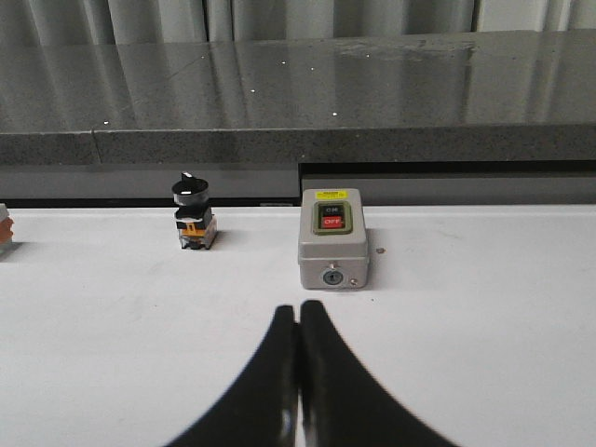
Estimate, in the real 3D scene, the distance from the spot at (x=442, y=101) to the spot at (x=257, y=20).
roughly 63.7 centimeters
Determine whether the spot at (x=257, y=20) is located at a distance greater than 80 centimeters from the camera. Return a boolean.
true
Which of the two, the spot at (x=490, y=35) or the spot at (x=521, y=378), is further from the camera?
the spot at (x=490, y=35)
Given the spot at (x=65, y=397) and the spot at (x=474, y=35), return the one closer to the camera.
the spot at (x=65, y=397)
